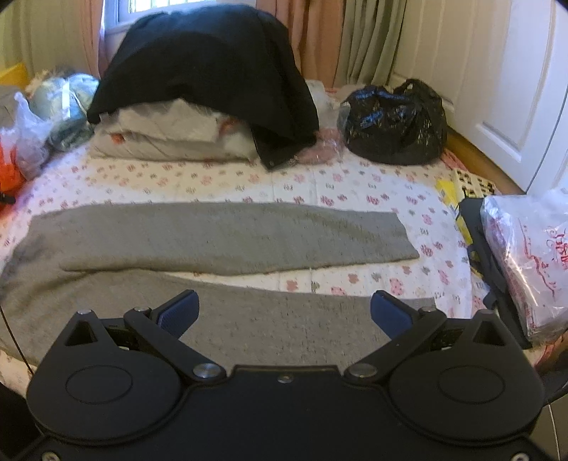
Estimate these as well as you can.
depth of the spot at (478,149) = 702 mm
Euclidean the spot at (181,246)–the spot at (280,284) = 193 mm
camera-nearest of the spot at (230,31) and the spot at (319,55) = The spot at (230,31)
depth reading for the spot at (92,287) = 362 mm
depth order the spot at (181,246) vs the spot at (364,78) - farther = The spot at (364,78)
